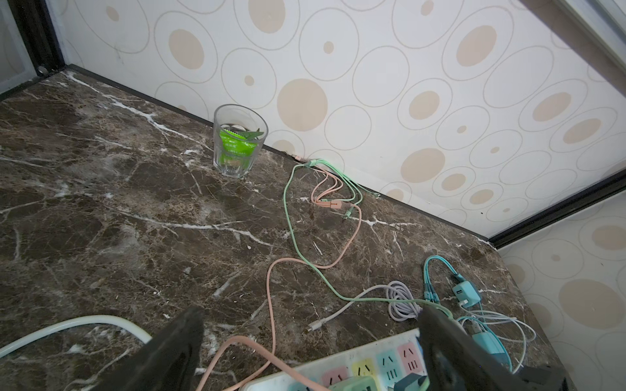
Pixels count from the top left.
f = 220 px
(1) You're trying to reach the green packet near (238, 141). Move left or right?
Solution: Left.
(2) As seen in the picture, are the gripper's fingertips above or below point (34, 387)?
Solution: Above.
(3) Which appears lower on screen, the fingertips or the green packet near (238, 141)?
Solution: The fingertips.
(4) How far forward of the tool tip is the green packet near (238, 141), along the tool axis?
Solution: 10.8 in.
